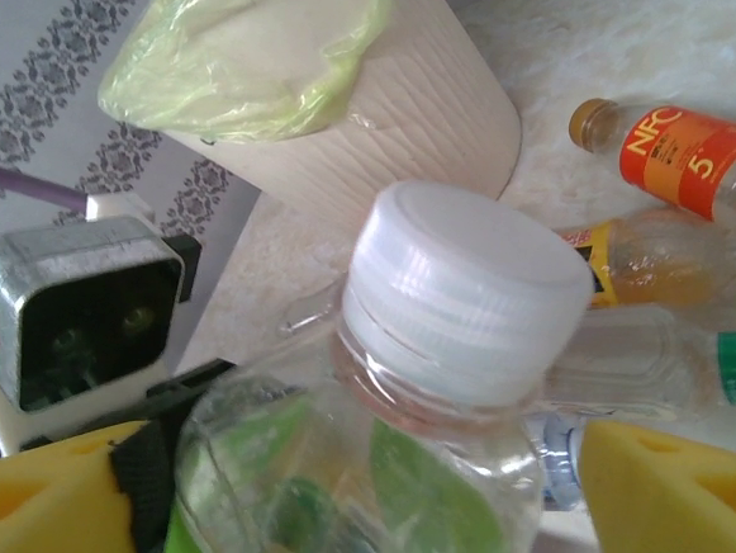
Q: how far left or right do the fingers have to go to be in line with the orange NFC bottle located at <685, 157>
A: Measured left/right from the fingertips, the orange NFC bottle located at <685, 157> sits 0.187 m right.
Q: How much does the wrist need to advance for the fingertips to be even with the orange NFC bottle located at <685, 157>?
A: The orange NFC bottle located at <685, 157> lies ahead of the gripper tips, along the gripper axis, by 0.217 m.
